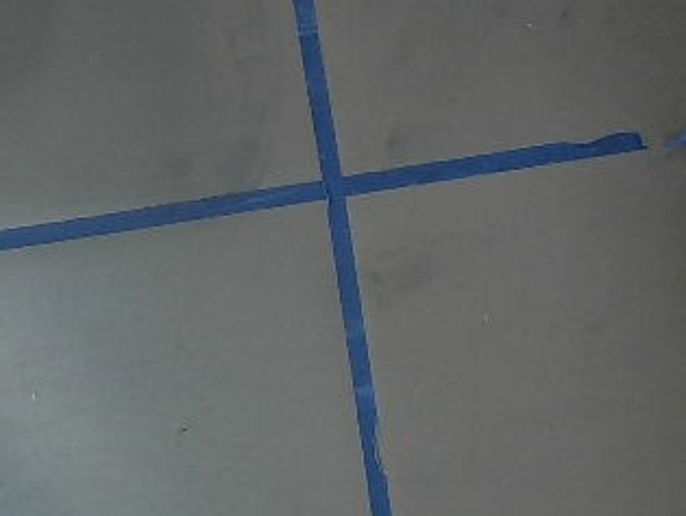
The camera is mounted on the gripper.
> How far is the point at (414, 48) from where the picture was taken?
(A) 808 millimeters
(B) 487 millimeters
B
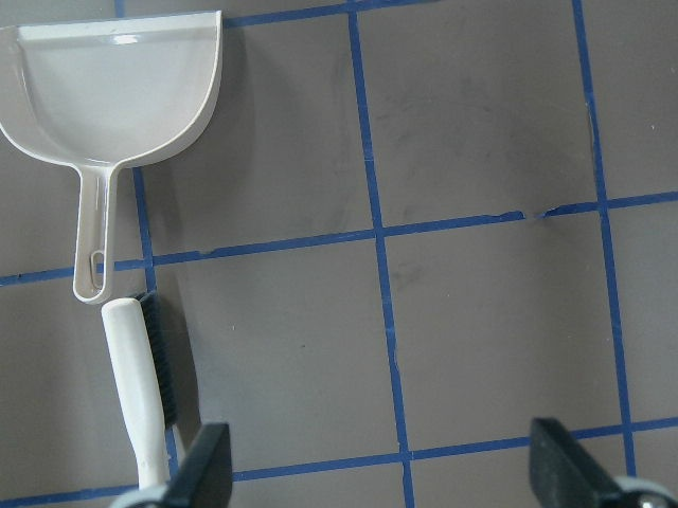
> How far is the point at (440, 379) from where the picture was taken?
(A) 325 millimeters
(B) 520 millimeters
B
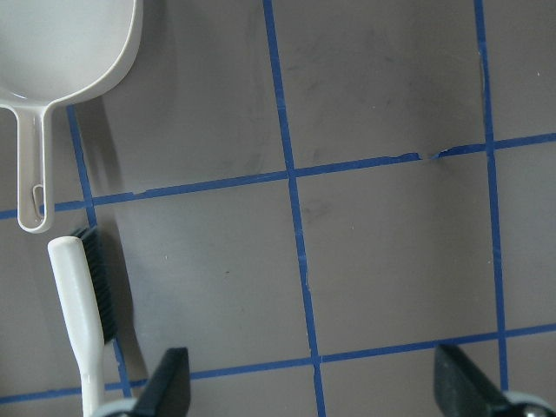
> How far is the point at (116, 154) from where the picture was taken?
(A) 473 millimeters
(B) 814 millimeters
A
